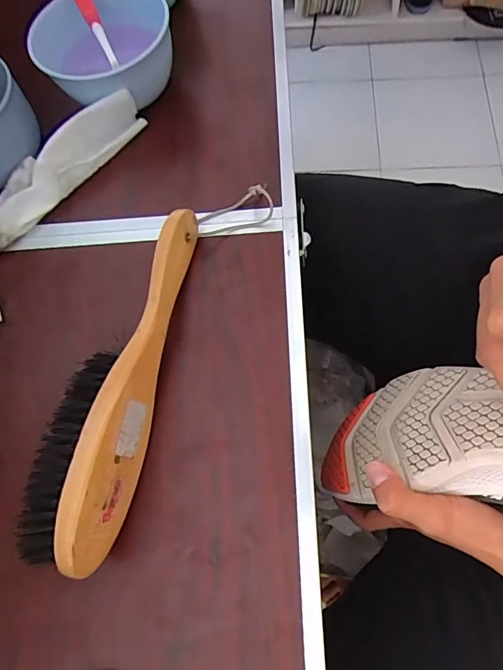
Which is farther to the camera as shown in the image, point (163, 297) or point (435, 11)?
point (435, 11)

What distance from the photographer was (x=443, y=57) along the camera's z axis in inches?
44.64

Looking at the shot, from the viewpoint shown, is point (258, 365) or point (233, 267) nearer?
point (258, 365)

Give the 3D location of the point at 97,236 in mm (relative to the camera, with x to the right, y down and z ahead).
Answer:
(-117, -75, 360)

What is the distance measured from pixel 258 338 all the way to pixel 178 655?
198mm

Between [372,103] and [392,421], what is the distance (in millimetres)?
1081

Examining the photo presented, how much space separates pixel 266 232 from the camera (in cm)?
34.1

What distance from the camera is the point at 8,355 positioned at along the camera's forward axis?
34.0cm

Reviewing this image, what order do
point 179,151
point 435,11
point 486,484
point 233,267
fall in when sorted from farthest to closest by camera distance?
point 435,11, point 179,151, point 233,267, point 486,484

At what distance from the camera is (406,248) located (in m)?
0.381

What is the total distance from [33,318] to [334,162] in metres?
1.023

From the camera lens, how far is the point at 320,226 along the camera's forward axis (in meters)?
0.398

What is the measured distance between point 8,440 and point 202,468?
136 millimetres

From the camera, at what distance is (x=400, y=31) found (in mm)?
1121

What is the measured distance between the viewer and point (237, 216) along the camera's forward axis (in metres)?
0.349

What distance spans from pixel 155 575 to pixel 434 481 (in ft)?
0.606

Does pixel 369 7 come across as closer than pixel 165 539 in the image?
No

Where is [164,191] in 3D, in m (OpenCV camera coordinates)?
(-0.068, -0.114, 0.371)

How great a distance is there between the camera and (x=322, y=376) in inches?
24.96

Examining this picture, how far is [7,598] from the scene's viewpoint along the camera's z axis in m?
0.278

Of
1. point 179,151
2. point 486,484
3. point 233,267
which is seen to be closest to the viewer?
point 486,484

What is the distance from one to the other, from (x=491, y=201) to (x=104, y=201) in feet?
1.063

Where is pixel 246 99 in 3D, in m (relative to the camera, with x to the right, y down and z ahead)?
(-0.003, -0.199, 0.389)
